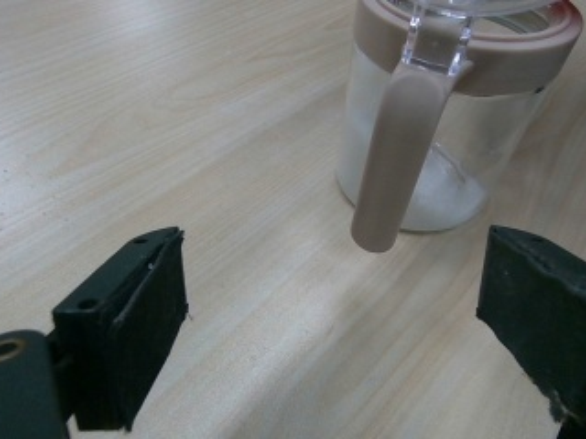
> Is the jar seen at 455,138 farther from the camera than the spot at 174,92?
no
